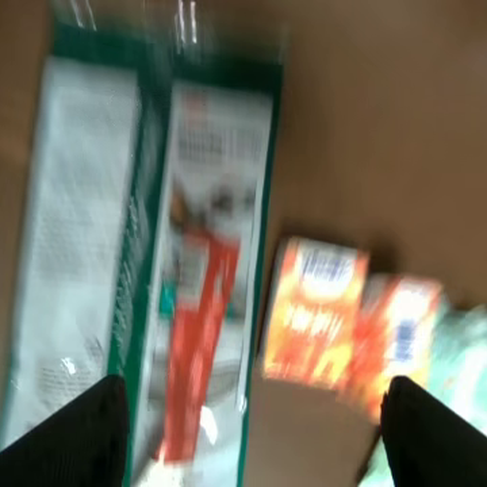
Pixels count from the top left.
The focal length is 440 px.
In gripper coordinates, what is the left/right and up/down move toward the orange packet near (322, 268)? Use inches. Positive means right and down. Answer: (+1.6, +2.0)
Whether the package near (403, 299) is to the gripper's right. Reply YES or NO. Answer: YES
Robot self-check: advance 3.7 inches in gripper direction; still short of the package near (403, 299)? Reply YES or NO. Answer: YES
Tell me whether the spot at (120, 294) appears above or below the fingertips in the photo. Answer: above
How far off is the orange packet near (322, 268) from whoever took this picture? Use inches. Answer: 9.8
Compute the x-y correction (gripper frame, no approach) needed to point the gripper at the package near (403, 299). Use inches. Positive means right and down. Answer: (+3.2, +2.3)
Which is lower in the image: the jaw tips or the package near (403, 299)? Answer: the jaw tips
